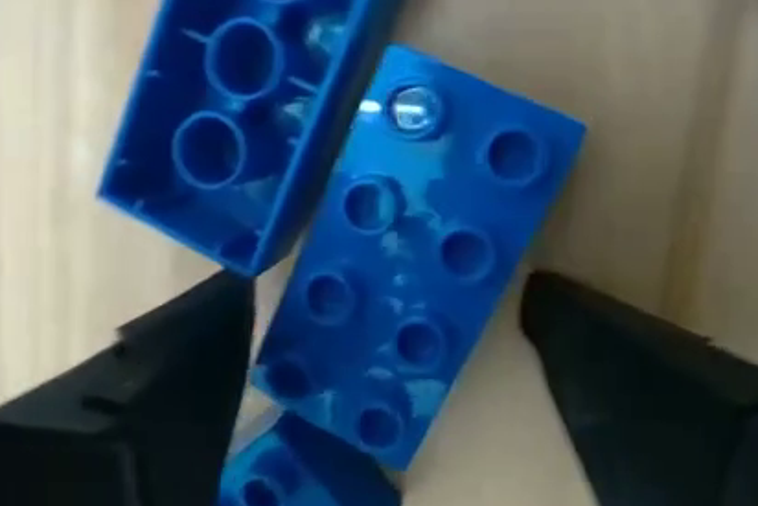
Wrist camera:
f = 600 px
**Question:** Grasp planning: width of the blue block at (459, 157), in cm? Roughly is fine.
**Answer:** 3 cm

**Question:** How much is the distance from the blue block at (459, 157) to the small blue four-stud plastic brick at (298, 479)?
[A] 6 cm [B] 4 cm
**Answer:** [A]

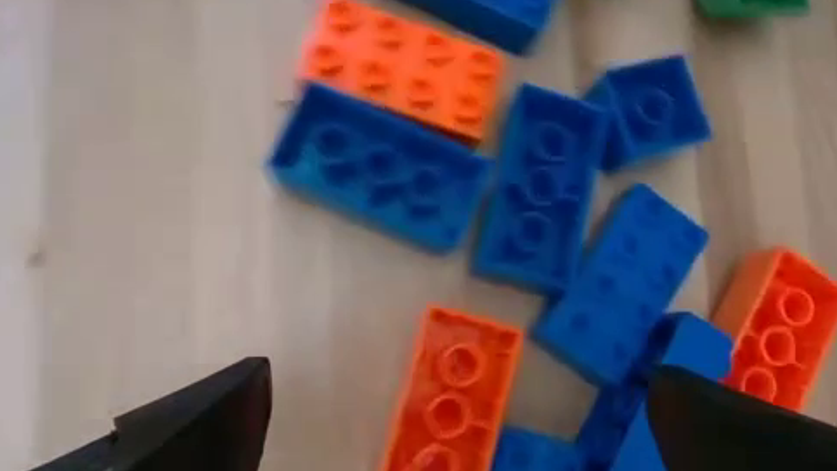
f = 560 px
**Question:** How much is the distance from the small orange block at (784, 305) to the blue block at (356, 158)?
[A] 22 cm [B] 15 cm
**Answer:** [B]

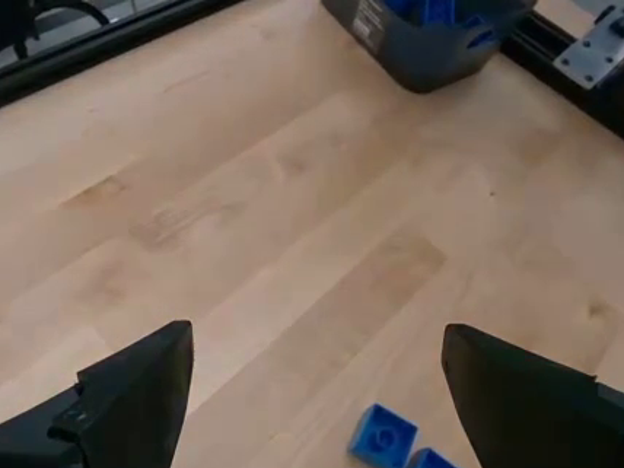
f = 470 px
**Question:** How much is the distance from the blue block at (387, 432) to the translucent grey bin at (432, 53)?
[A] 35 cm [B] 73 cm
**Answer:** [A]

